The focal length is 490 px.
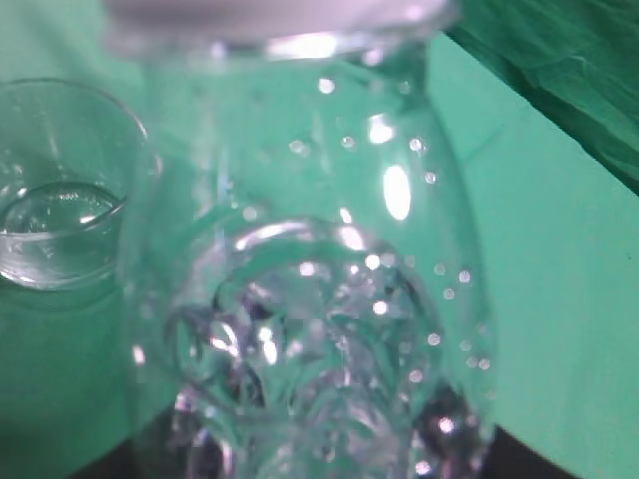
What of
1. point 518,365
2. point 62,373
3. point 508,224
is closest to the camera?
point 62,373

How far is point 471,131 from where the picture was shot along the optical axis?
41.5 centimetres

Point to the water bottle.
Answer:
(309, 299)

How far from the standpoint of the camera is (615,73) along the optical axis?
401 mm

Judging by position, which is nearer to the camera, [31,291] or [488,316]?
[31,291]

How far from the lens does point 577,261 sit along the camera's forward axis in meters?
0.373

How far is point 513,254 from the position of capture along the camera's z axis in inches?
14.18

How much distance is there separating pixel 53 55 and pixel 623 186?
0.466 m

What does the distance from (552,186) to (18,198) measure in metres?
0.390

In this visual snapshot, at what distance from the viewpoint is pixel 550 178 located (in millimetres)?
413

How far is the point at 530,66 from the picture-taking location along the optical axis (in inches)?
17.57

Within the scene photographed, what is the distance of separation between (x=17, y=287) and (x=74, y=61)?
16.2 centimetres

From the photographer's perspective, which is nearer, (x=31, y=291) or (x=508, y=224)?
(x=31, y=291)

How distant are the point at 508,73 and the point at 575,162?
4.16 inches

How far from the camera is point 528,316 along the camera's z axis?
1.103 feet

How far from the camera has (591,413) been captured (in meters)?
0.313

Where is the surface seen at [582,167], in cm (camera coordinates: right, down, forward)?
(23.0, -6.3, 43.0)

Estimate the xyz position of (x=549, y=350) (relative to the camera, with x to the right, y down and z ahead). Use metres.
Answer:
(0.151, 0.073, 0.327)
